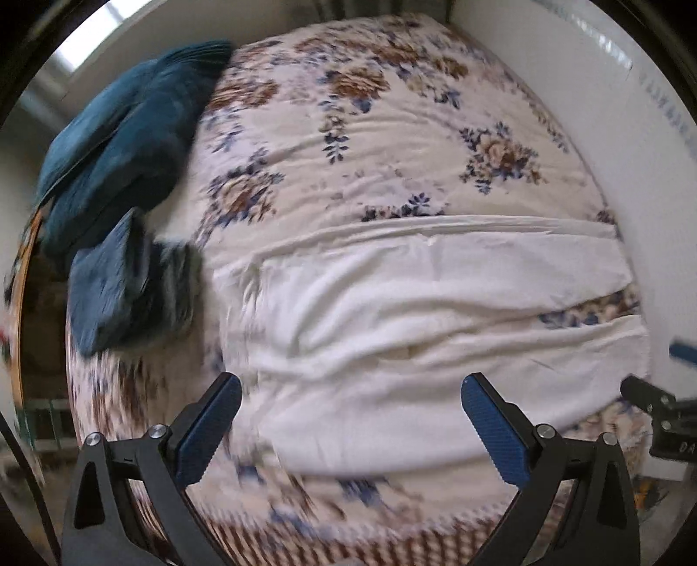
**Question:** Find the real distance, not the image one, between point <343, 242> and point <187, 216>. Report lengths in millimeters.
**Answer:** Roughly 405 millimeters.

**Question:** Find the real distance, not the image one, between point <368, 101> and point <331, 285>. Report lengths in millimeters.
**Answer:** Roughly 446 millimeters.

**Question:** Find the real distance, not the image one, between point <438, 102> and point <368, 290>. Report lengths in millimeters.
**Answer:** Roughly 472 millimeters.

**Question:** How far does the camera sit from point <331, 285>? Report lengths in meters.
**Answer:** Roughly 0.414 meters.

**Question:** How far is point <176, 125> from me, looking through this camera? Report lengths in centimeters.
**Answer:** Roughly 51.9 centimeters.

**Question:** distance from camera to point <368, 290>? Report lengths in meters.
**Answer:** Roughly 0.402 meters.

